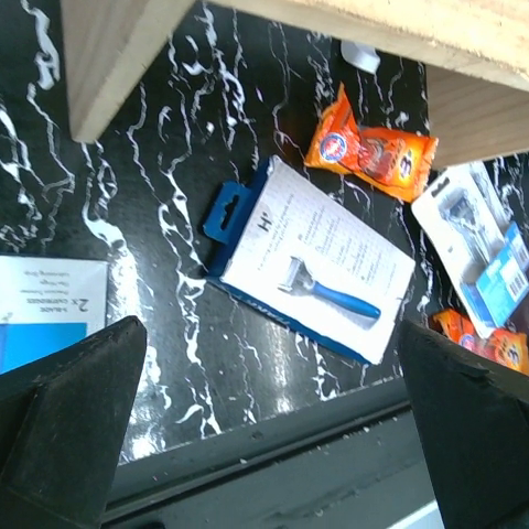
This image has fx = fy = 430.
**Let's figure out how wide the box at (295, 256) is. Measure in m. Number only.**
0.116

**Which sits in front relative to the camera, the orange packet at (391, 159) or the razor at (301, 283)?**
razor

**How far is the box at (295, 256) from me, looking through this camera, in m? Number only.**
0.360

